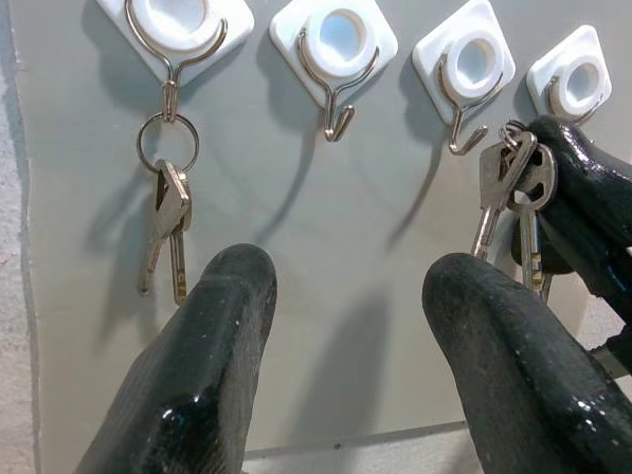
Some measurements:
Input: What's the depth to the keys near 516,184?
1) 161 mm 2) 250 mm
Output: 1
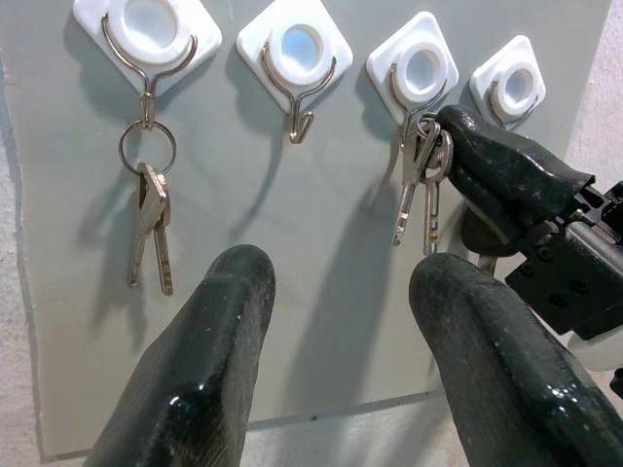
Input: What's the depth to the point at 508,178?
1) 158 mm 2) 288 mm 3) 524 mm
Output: 1
